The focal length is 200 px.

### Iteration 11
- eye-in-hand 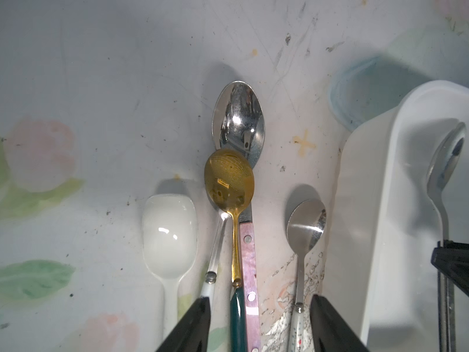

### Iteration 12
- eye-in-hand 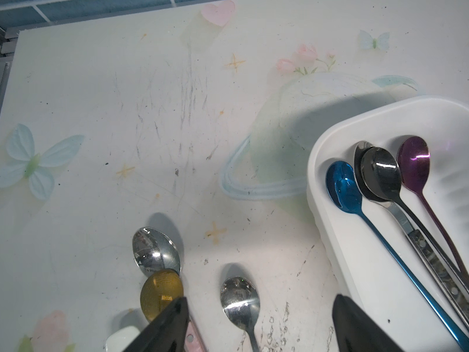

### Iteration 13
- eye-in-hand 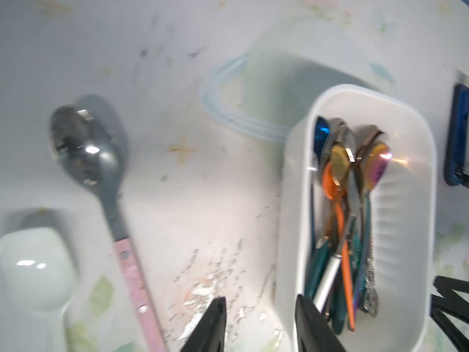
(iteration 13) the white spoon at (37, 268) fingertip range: 167 millimeters
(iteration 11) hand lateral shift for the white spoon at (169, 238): 66 millimeters to the left
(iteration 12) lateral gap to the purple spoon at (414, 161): 161 millimeters to the right
